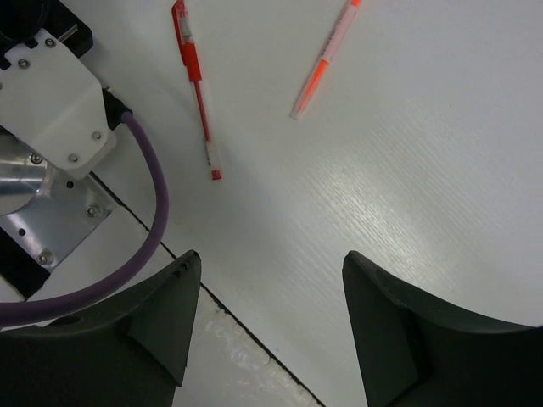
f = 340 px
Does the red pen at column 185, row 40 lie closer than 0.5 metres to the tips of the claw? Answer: yep
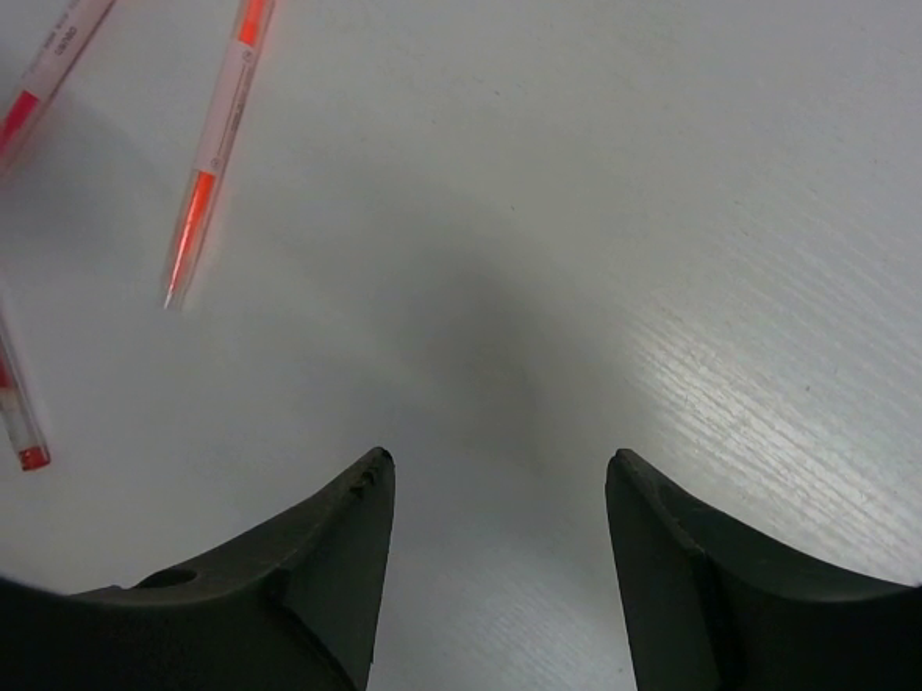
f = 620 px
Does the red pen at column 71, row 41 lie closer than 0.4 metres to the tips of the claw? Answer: yep
